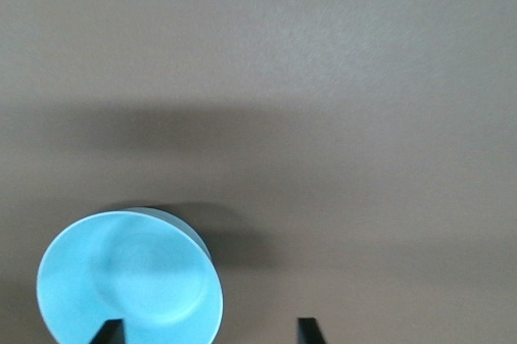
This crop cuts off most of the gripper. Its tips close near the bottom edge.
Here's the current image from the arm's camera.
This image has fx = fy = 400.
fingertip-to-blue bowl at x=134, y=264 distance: 14.2 centimetres
